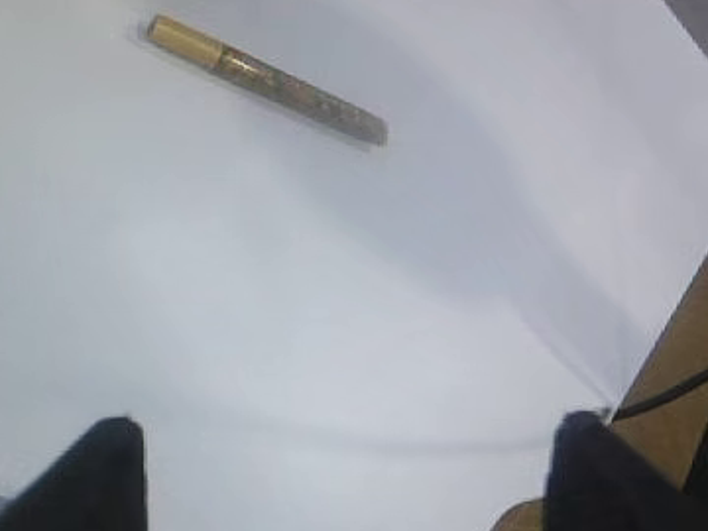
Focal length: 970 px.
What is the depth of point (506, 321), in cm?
48.5
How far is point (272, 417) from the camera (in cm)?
38.5
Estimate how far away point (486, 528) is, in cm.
42.7
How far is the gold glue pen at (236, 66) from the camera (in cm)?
46.8
